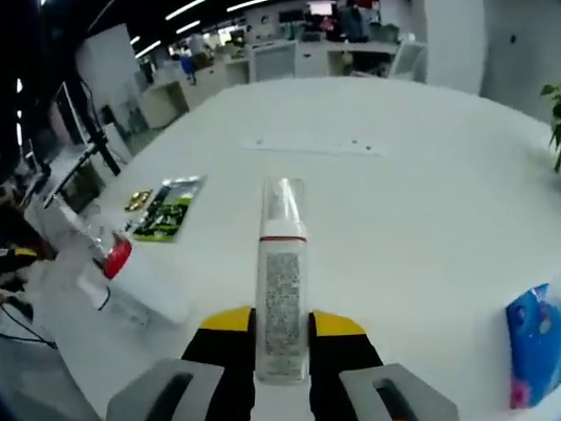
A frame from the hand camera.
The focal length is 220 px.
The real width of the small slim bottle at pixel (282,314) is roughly 24 mm.
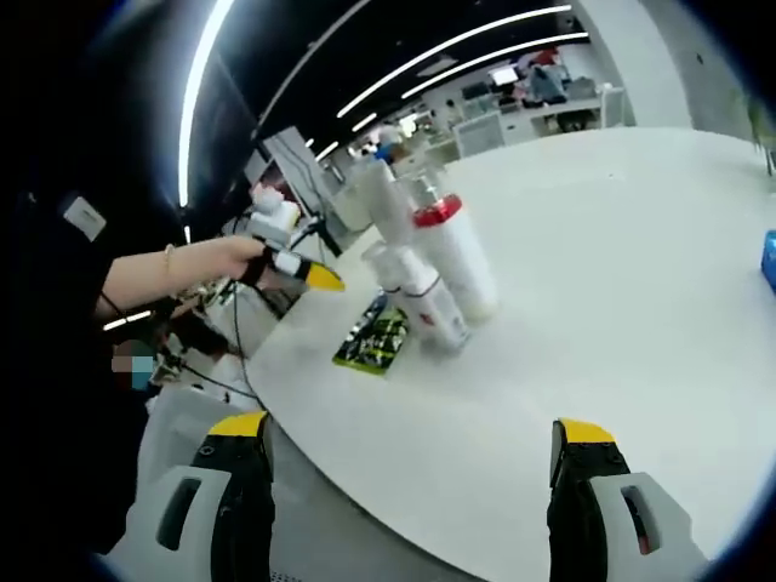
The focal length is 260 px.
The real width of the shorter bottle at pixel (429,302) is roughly 39 mm.
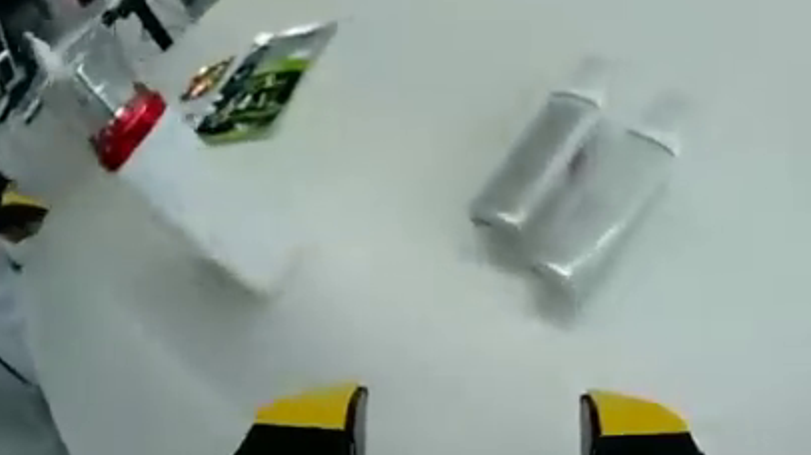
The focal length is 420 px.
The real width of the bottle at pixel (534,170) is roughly 27 mm.
